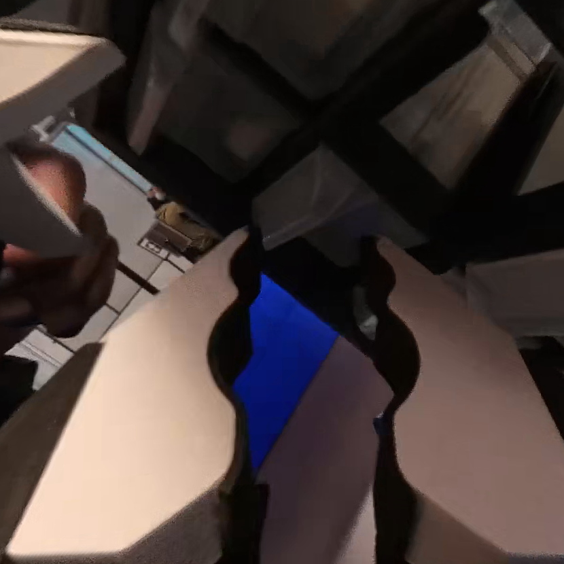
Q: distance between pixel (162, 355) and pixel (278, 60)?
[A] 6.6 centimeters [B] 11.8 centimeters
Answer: A
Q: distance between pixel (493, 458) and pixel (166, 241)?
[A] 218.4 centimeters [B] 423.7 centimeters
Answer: B
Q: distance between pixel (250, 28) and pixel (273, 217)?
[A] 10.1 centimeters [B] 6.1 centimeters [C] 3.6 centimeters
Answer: B
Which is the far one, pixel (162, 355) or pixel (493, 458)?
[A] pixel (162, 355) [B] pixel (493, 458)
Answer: A
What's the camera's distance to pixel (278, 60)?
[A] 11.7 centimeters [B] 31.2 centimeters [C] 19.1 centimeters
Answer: A
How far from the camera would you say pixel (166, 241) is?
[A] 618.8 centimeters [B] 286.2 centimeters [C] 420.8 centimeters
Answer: C
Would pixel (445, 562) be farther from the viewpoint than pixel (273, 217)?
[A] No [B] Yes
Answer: A
